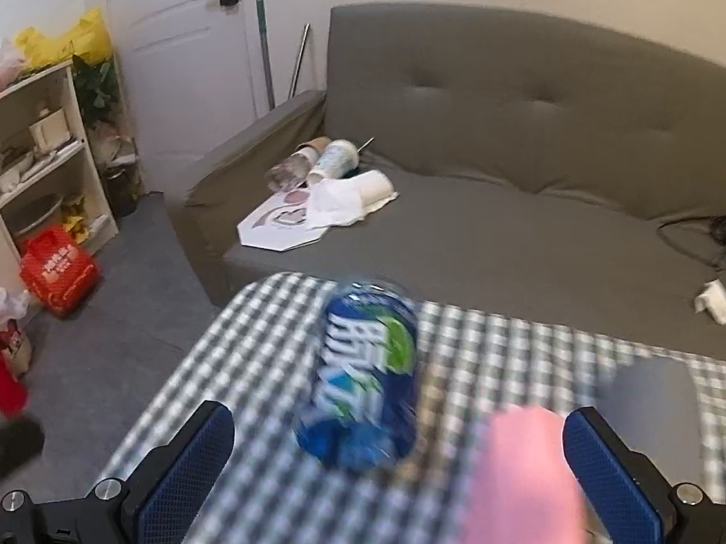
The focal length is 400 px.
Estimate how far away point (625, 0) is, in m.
0.66
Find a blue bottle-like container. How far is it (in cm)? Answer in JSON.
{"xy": [355, 421], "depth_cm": 18.4}
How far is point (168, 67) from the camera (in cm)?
118.2
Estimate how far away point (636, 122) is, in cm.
76.2
